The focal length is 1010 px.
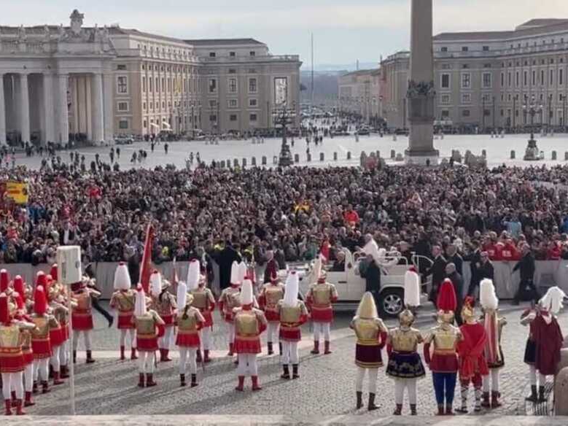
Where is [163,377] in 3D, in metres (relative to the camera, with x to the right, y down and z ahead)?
(-1.66, 2.27, 13.92)

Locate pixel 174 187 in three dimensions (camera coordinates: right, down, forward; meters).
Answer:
(-3.57, -0.82, 32.92)

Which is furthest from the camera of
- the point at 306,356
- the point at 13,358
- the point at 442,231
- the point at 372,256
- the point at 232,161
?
the point at 232,161

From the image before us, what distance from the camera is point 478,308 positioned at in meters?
18.6

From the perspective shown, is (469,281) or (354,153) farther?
(354,153)

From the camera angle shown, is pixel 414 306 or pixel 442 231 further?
pixel 442 231

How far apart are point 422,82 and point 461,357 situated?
40.2m

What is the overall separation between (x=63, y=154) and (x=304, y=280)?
5839cm

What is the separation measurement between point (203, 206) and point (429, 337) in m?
16.9

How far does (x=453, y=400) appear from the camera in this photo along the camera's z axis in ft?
39.2

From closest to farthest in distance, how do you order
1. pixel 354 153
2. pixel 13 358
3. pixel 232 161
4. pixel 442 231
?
pixel 13 358 < pixel 442 231 < pixel 232 161 < pixel 354 153

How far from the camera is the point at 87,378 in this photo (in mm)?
13849

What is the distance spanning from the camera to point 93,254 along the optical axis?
69.3ft

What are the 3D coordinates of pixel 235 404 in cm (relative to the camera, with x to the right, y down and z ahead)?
(-60, 234, 1235)

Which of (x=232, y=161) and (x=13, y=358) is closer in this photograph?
(x=13, y=358)

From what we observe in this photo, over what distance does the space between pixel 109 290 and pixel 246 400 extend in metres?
8.66

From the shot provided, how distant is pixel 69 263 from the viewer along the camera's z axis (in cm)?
1192

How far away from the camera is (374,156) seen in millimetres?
50413

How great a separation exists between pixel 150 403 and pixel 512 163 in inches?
1917

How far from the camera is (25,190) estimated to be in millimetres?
27205

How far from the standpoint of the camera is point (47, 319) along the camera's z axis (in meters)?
12.9

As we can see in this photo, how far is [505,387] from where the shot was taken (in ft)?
42.7

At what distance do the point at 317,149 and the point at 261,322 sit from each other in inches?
2563
